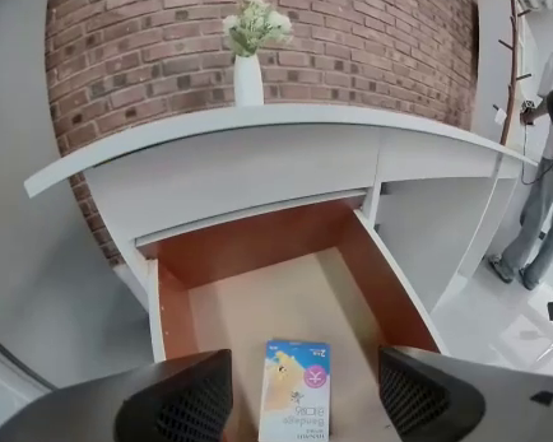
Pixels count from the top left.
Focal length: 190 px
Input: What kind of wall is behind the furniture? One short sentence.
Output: It's a brick wall with reddish-brown bricks.
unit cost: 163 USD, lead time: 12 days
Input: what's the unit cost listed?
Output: 163 USD
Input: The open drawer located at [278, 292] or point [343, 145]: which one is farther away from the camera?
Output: the open drawer located at [278, 292]
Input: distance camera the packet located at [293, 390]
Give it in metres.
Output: ~0.181 meters
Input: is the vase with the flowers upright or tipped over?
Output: upright
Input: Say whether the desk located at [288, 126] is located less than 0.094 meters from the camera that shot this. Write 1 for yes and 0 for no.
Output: 0
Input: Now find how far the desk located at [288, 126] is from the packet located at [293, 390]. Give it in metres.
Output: ~0.294 meters
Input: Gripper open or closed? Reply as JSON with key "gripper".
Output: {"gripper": "open"}
